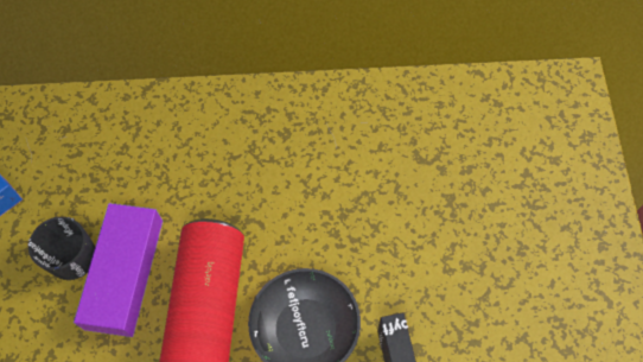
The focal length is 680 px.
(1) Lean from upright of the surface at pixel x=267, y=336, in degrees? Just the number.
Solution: 59
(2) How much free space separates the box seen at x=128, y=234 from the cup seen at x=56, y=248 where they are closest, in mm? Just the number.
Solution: 6
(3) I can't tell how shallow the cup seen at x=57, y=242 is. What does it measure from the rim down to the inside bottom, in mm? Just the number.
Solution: 31
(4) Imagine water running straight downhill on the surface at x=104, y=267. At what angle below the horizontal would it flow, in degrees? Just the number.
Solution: 0
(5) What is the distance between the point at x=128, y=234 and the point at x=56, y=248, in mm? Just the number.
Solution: 73
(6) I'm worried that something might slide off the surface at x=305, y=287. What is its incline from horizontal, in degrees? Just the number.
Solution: 34
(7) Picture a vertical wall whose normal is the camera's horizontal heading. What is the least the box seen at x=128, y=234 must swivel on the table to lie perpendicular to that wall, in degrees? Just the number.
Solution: 11
